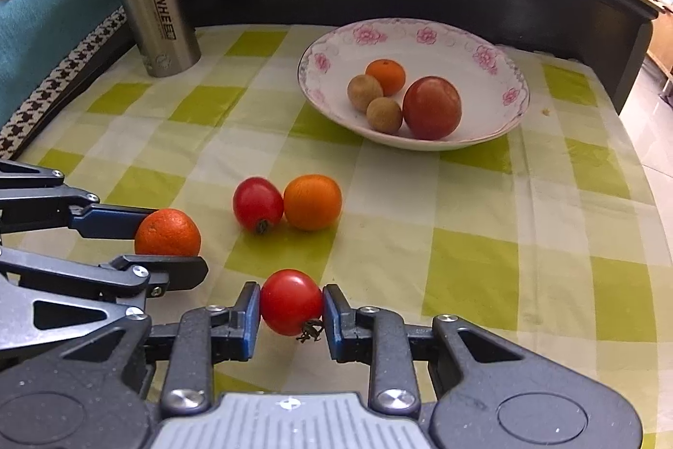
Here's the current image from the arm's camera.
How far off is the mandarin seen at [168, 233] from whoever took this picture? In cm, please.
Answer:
17.1cm
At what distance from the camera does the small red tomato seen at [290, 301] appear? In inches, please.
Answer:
5.1in
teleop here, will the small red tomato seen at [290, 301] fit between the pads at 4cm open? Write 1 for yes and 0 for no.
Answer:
1
